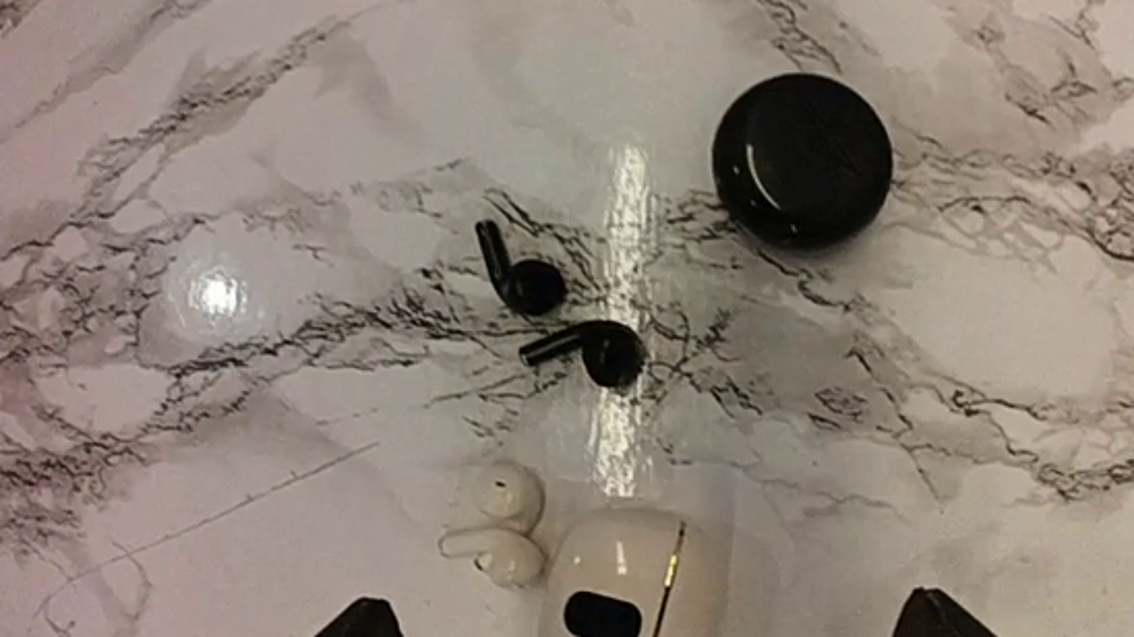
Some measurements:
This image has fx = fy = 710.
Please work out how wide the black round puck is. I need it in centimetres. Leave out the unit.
4.8
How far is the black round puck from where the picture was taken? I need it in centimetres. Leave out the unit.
18.2
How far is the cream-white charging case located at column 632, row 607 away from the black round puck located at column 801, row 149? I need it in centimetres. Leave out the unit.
12.3
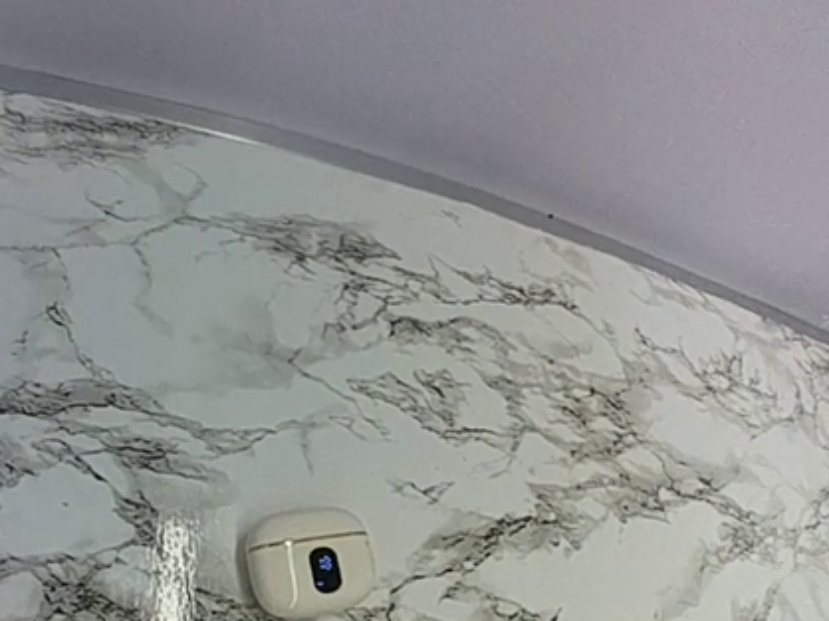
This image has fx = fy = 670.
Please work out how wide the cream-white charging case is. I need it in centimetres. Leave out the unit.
5.1
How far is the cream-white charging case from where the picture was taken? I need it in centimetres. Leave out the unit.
25.8
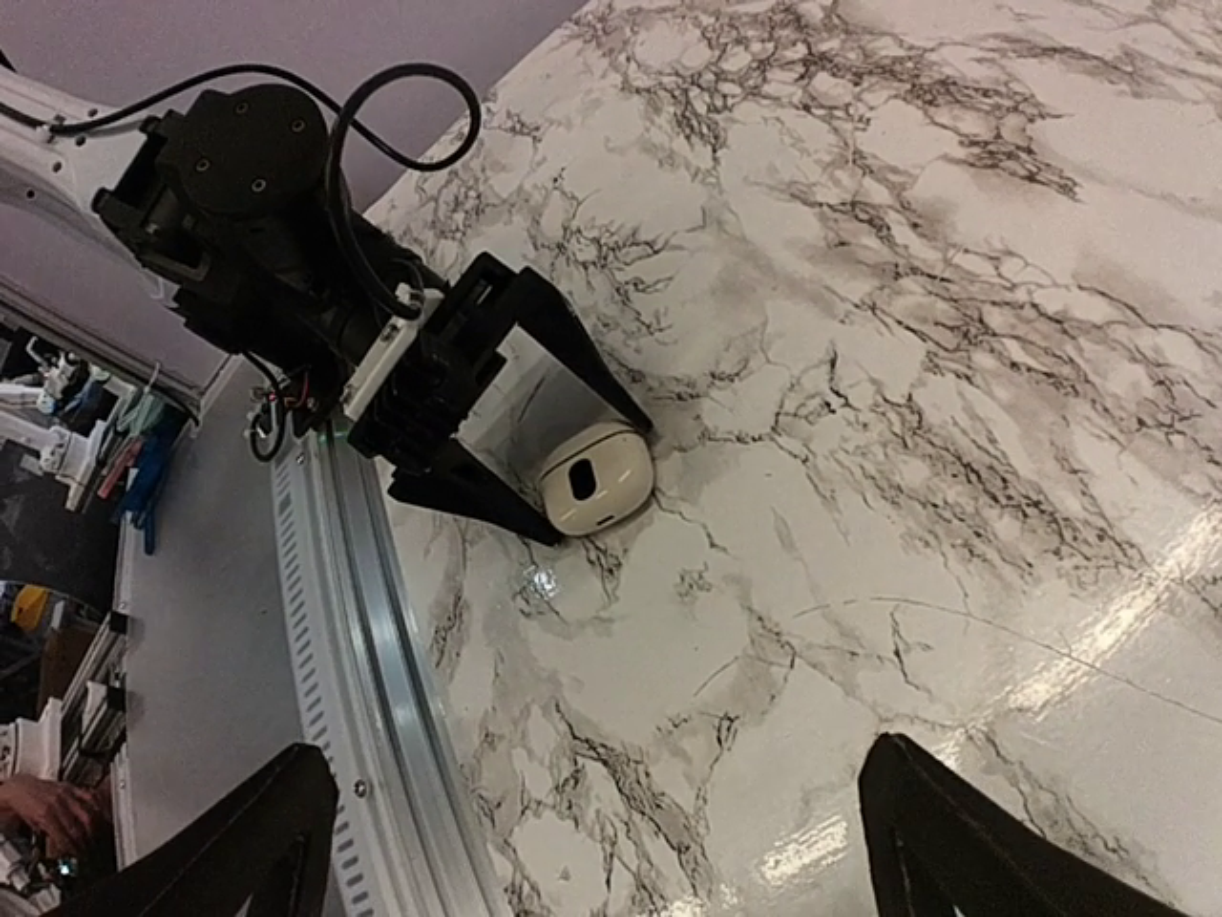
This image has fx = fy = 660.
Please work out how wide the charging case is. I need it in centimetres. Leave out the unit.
5.1
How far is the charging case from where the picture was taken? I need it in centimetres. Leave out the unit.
28.1
